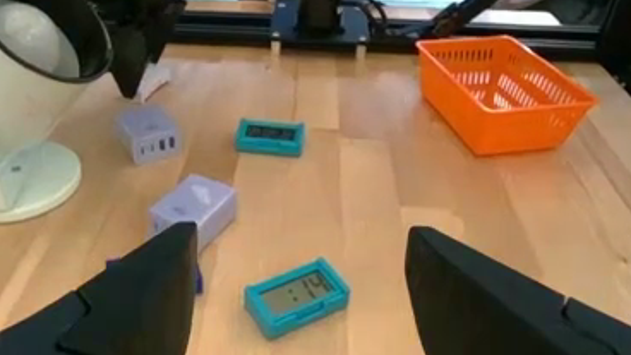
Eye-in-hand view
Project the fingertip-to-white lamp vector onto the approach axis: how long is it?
~287 mm.
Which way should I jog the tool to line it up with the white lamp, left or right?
Left.
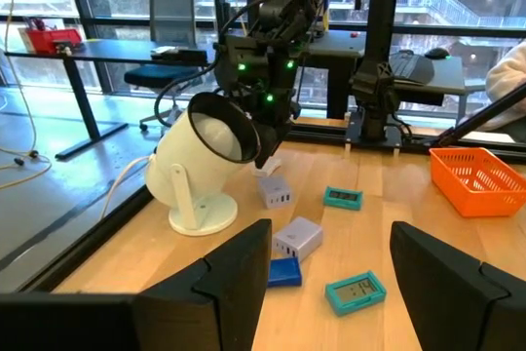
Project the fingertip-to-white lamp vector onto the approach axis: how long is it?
~266 mm.
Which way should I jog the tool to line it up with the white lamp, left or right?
Left.
